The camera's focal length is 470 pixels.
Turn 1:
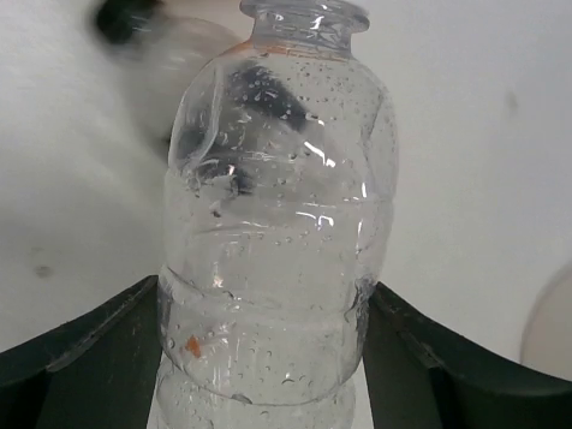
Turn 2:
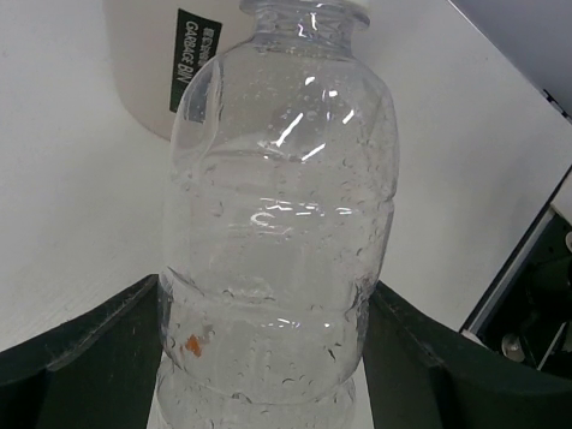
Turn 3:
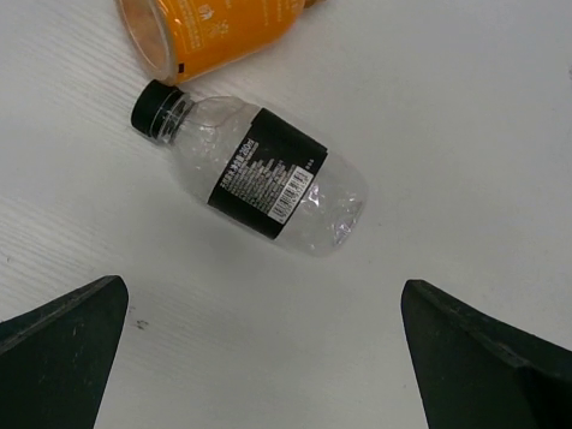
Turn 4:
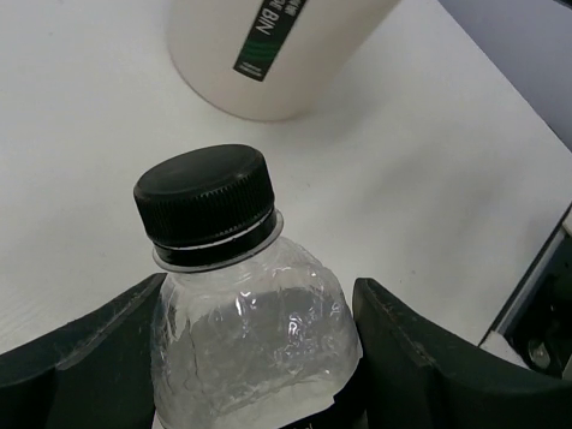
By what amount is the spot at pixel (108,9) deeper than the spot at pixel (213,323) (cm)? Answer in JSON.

{"answer_cm": 32.3}

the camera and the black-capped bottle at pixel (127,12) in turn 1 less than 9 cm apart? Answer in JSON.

{"answer": false}

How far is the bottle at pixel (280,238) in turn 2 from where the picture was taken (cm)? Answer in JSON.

{"answer_cm": 11.5}

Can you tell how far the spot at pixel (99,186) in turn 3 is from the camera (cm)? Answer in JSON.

{"answer_cm": 27.3}

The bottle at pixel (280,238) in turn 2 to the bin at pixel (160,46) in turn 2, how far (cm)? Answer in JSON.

{"answer_cm": 24.7}

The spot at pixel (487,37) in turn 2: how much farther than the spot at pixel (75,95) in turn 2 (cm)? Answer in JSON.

{"answer_cm": 26.2}

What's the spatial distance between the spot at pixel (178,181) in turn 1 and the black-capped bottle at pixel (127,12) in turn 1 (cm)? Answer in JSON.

{"answer_cm": 12.1}

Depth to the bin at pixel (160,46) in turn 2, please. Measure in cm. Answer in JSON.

{"answer_cm": 31.6}

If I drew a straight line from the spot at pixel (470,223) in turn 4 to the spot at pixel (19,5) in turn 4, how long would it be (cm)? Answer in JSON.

{"answer_cm": 47.3}

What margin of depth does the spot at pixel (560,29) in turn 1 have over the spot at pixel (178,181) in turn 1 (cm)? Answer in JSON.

{"answer_cm": 25.5}

